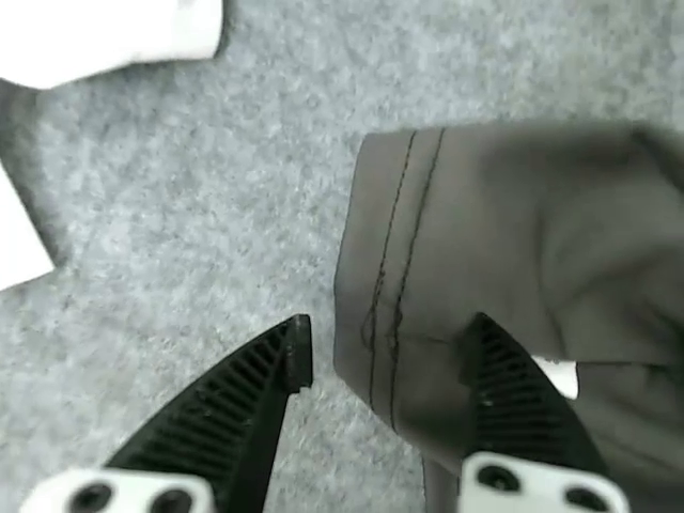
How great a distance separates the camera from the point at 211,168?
13.3cm

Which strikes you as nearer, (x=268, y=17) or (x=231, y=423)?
(x=231, y=423)

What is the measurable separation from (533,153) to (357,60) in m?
0.053

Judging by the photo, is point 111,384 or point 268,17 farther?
point 111,384

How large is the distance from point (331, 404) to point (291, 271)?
0.046 meters

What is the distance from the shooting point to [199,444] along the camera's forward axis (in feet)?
0.281

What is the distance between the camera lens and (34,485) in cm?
15.4

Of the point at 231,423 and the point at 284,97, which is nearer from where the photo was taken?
the point at 231,423

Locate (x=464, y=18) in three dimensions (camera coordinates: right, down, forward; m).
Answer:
(0.035, -0.060, 0.127)

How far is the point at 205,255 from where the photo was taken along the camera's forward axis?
13.9 centimetres

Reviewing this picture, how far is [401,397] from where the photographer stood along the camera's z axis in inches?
5.52

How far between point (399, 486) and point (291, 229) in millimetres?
95

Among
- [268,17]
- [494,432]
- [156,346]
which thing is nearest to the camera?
[494,432]

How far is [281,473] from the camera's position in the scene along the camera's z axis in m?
0.159

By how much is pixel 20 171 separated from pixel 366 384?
113 mm

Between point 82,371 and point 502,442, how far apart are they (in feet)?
0.394

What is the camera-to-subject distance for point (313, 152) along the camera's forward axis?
133 millimetres

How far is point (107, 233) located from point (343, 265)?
67mm

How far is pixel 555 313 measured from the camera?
0.135 m

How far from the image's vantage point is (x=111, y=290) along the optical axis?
0.140m

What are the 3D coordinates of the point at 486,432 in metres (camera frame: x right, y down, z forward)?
(0.028, 0.032, 0.087)

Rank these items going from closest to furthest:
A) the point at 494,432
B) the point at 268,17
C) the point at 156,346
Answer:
1. the point at 494,432
2. the point at 268,17
3. the point at 156,346

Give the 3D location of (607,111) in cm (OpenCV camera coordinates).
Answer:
(7.7, -3.9, 13.5)
